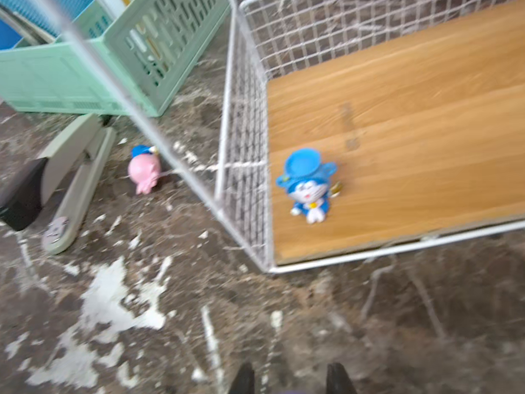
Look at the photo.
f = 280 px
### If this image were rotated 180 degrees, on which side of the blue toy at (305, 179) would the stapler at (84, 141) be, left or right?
right

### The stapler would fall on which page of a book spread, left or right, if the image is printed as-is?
left

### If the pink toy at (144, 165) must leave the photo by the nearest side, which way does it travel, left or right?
left

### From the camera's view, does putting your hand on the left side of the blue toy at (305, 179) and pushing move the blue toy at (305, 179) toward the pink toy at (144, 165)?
no

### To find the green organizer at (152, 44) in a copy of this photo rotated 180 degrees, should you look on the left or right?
right

